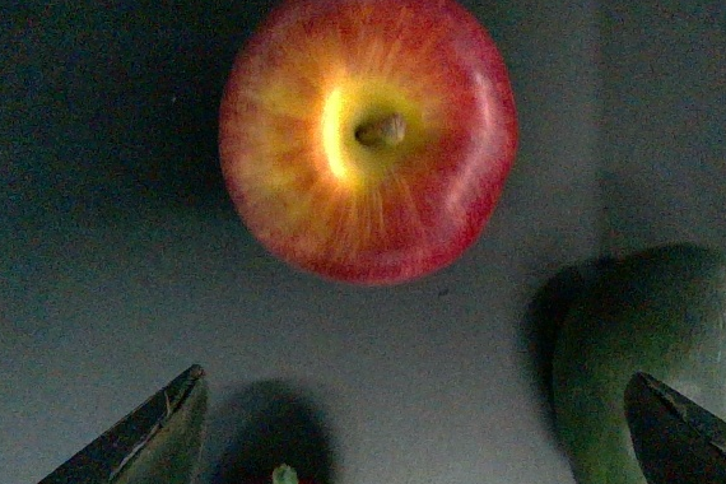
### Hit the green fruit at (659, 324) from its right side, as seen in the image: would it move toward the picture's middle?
Yes

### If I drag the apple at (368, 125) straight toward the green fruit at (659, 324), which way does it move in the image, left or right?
Right

